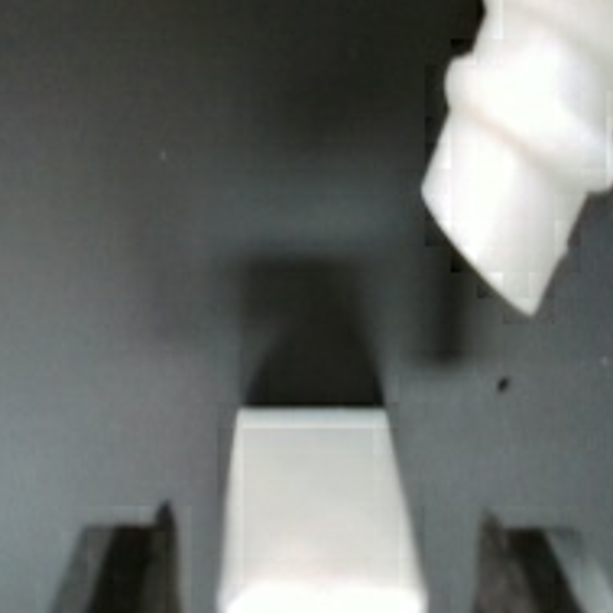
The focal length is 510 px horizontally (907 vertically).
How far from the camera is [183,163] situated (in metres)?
0.10

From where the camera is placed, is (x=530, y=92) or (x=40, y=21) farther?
(x=40, y=21)

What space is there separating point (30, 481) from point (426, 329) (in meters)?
0.09

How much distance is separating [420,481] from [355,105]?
0.05 meters

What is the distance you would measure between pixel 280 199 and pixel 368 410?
3.2cm

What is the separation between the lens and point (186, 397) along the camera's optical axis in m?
0.11

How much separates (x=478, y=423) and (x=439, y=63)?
0.04 meters

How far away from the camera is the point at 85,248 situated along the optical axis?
0.10 m

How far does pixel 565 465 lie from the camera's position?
11.1 centimetres

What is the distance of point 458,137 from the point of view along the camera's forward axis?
80 millimetres

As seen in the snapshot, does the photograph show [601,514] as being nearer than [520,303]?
No

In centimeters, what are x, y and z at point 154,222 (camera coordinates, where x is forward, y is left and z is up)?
(10.0, 3.0, 0.9)

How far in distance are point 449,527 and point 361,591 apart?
0.141ft

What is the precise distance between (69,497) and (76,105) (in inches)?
1.99

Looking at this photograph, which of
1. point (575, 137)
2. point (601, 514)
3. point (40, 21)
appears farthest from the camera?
point (601, 514)

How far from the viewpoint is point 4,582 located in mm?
121

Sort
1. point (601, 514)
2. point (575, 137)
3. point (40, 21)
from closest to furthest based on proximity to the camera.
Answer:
point (575, 137) → point (40, 21) → point (601, 514)

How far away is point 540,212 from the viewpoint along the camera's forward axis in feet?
0.25

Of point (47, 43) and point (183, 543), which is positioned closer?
point (47, 43)

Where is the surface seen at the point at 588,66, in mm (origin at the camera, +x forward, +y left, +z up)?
(70, -38, 18)

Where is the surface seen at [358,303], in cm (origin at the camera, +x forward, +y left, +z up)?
(10.3, -1.0, 0.0)

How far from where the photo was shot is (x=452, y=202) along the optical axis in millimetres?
81

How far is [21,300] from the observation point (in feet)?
0.34
